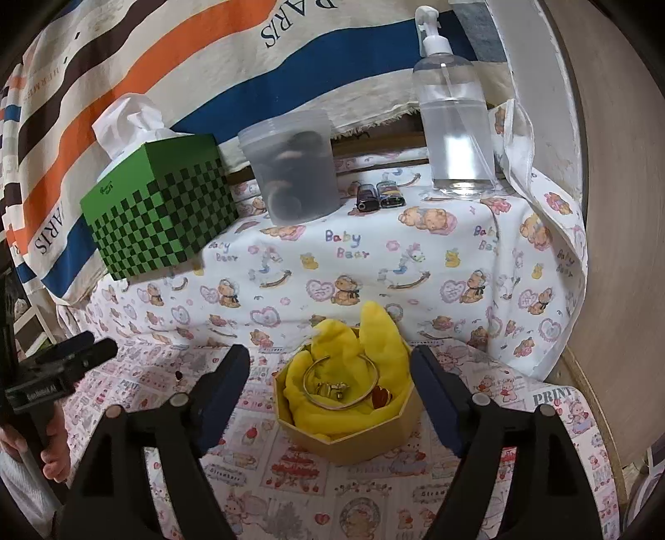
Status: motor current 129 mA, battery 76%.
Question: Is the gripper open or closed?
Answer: Open

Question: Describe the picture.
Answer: A gripper reaches toward a tan box holding yellow cloth and jewelry, with a green tissue box, a translucent container and a clear pump bottle behind it on patterned fabric.

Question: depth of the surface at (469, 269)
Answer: About 214 mm

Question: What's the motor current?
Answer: 129 mA

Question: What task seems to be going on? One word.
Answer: Grasping

